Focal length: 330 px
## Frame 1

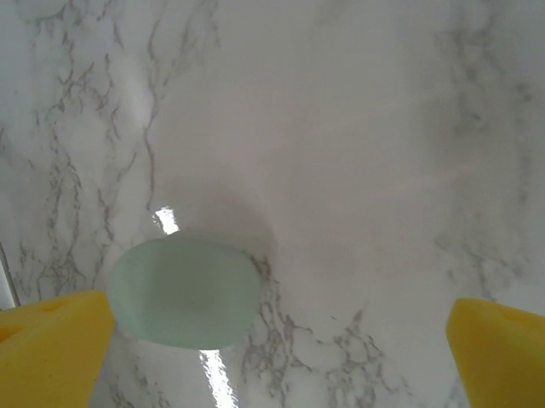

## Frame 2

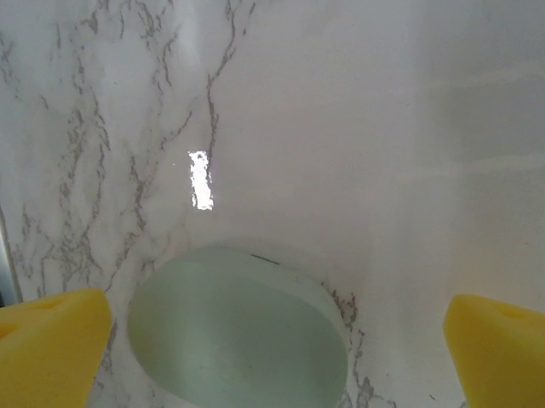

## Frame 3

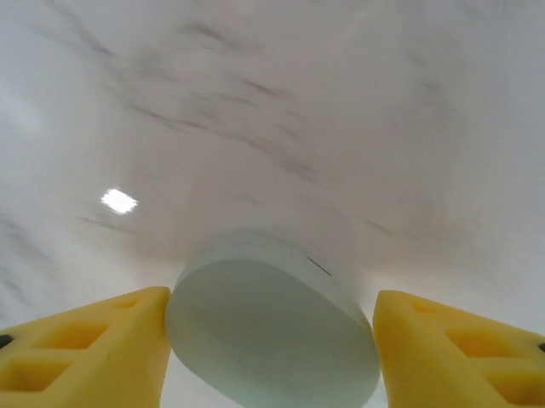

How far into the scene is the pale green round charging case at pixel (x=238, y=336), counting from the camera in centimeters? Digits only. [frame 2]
8.2
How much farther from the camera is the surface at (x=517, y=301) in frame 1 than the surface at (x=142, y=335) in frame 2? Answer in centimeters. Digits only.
5.5
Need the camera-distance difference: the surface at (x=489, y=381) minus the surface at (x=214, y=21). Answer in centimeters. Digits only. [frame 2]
-2.8
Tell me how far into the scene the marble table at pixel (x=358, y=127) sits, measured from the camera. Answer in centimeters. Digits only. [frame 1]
14.3
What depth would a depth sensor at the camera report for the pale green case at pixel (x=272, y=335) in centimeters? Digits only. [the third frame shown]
8.2
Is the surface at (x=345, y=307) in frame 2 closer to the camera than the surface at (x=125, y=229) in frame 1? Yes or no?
Yes.
